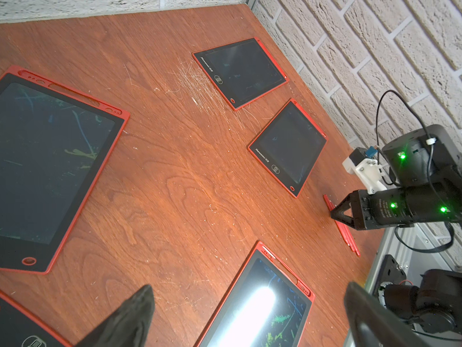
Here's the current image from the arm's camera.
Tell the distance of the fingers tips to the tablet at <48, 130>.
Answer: 329 millimeters
